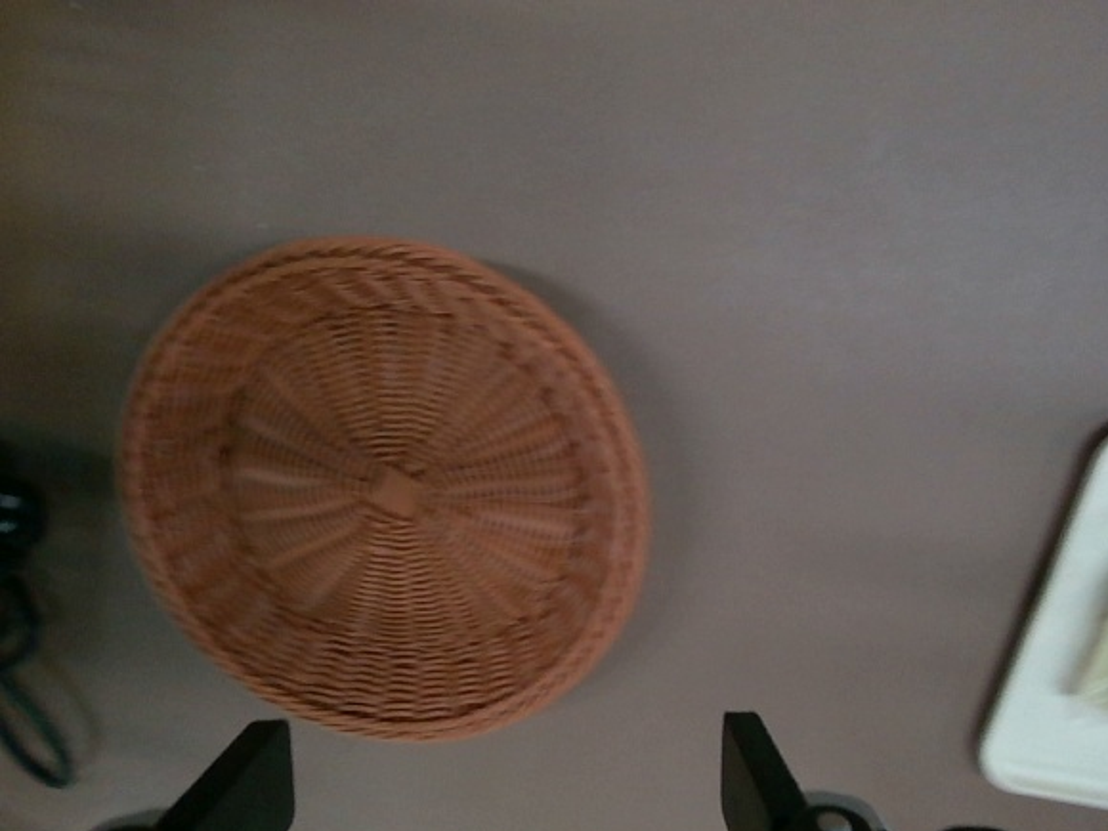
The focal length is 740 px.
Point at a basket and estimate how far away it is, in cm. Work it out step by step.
Position in the image: (384, 476)
Edges: (123, 488), (644, 488)
Size in pixels = 644 - 123 = 521 px
True size: about 28.6 cm
Depth = focal length * true size / size in pixels = 740 * 28.6 / 521 = 40.6 cm
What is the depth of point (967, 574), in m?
0.463
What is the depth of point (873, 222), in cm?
40.4
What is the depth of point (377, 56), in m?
0.388
